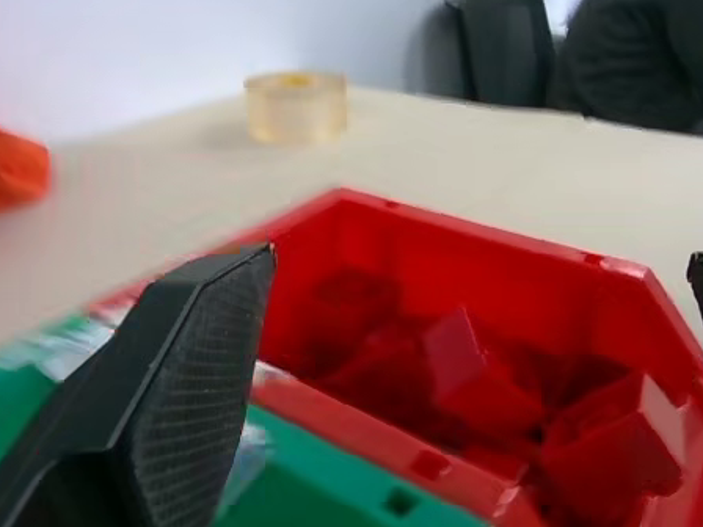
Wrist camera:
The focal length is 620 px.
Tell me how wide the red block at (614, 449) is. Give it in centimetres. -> Approximately 4.5 centimetres.
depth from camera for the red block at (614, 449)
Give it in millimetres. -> The depth is 185 millimetres.
